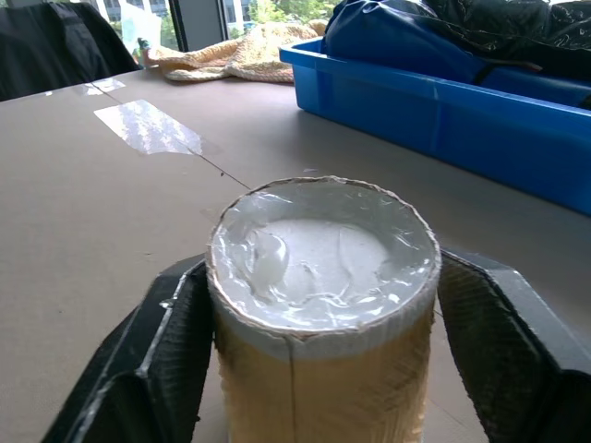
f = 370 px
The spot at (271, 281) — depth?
77mm
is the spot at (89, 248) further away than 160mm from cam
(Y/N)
Y
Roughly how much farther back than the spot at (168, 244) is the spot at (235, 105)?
198mm
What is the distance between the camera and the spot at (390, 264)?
79mm
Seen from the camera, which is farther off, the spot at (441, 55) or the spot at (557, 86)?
the spot at (441, 55)
